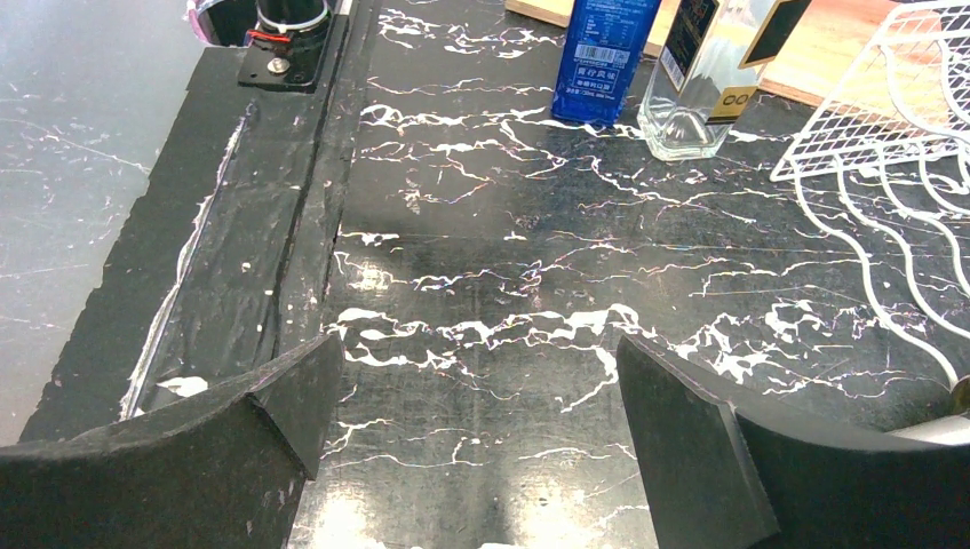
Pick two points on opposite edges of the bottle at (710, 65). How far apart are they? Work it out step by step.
Physical size ~ 7.6 cm
Endpoints: (667, 39), (754, 92)
Apparent size = sqrt((754 - 667)**2 + (92 - 39)**2) = 102 px
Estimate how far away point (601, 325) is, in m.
0.339
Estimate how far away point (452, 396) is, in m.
0.309
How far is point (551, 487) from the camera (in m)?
0.283
